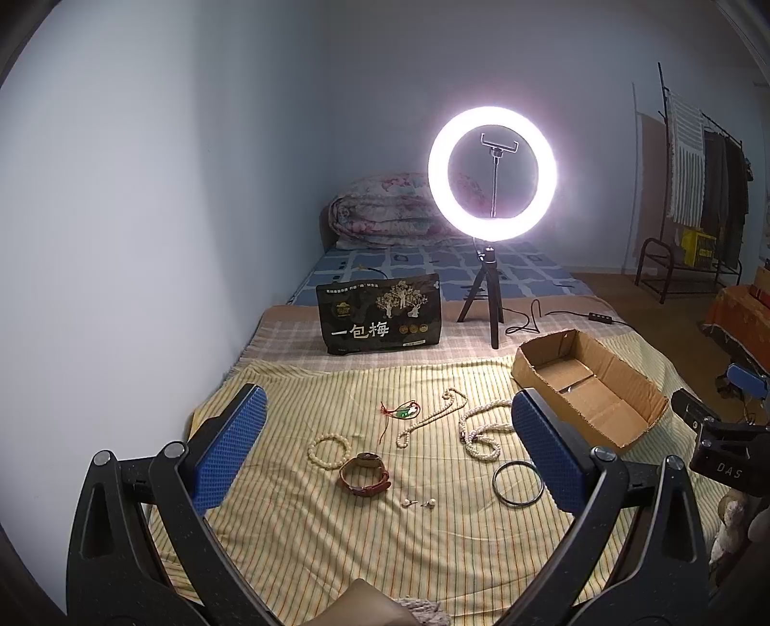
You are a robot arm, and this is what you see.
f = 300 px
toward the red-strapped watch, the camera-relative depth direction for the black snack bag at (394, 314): closer
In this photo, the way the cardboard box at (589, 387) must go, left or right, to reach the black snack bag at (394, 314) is left.
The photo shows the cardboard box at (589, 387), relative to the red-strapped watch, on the right.
